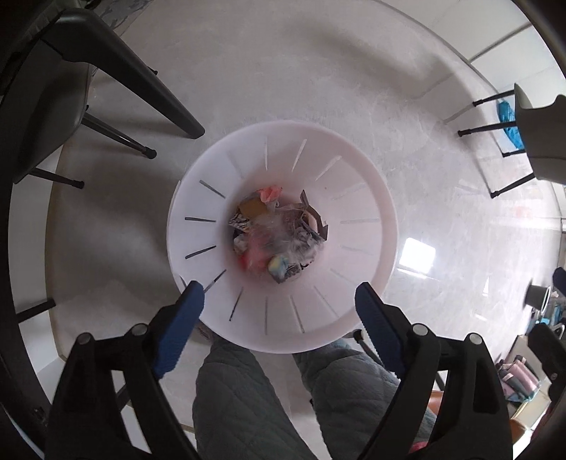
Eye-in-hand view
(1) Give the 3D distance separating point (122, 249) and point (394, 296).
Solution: Around 42.4 inches, point to point.
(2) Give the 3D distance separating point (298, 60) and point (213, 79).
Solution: Around 13.8 inches, point to point.
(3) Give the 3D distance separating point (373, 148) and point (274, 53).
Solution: Around 22.4 inches, point to point.
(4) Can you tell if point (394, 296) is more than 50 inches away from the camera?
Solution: nope
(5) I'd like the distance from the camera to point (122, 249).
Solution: The depth is 26.4 inches.
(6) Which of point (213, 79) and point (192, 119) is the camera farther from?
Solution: It would be point (213, 79).
